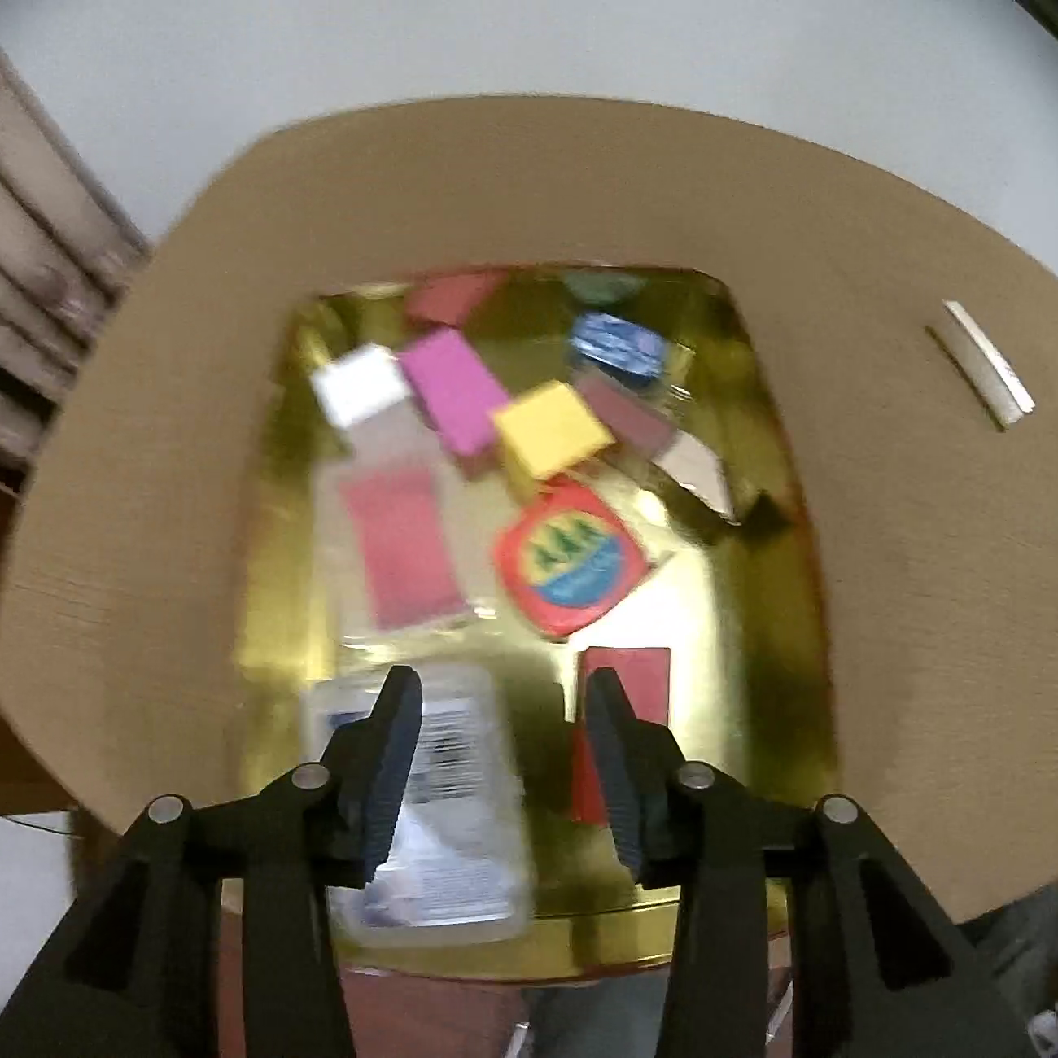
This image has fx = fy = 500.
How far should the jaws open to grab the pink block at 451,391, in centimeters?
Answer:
3.0 centimeters
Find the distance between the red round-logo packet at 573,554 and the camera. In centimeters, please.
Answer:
15.9 centimeters
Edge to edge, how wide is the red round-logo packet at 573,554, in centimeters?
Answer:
4.5 centimeters
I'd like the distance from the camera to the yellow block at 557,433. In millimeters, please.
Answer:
162 millimeters
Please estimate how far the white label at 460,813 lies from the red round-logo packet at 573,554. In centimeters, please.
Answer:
8.6 centimeters
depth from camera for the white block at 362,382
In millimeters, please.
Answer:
173 millimeters
